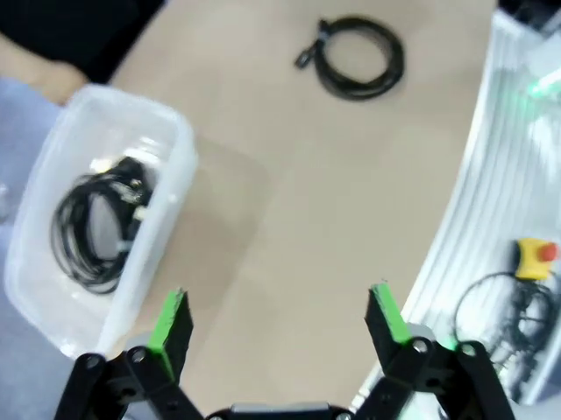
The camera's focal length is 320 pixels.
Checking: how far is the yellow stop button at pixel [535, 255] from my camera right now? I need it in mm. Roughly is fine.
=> 472
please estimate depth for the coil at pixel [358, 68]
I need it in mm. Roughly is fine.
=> 449
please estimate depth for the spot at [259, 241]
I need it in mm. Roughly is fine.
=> 430
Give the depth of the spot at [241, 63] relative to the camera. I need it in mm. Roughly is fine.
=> 464
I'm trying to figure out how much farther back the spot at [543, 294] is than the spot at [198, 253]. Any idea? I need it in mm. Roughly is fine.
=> 67
